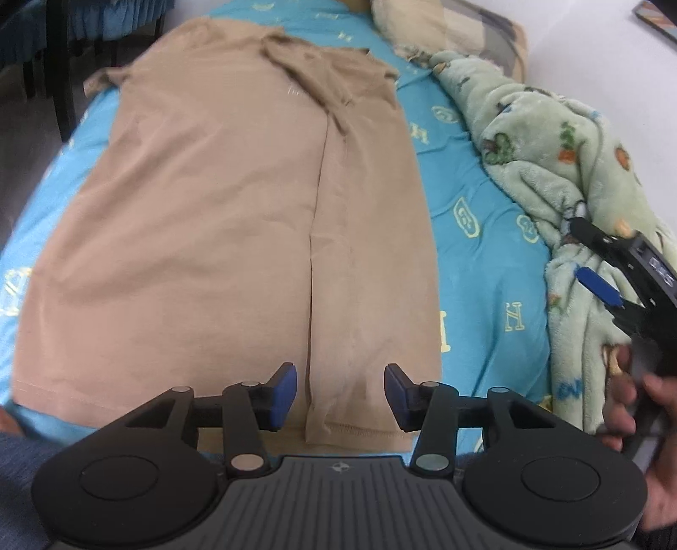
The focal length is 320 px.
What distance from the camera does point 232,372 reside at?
0.682ft

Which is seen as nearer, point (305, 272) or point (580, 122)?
point (305, 272)

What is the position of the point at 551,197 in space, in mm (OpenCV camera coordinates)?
(401, -183, 482)

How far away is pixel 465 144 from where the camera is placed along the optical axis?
563 millimetres

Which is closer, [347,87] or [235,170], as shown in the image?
[235,170]

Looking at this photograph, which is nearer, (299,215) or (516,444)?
(516,444)

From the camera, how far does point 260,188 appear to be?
0.898 ft

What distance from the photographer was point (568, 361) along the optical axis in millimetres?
349

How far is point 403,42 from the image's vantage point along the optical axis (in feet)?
2.174

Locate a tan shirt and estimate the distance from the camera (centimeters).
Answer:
(211, 237), 23.8 centimeters

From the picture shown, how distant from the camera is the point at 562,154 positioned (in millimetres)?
442

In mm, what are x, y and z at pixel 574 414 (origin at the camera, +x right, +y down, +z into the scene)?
(316, 163, 317)

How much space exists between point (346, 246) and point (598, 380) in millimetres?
386

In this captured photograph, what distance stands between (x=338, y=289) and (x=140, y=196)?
19.2 centimetres

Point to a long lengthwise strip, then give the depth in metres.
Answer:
(364, 253), 0.286 metres

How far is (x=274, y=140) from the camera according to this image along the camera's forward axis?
12.03 inches

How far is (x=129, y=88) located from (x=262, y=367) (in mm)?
376

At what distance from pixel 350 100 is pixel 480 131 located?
309 mm

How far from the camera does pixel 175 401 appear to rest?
0.083 meters

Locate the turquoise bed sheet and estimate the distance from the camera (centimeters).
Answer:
(478,237), 43.2 centimeters

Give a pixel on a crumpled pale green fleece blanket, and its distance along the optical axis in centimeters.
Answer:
(563, 169), 45.7 centimeters
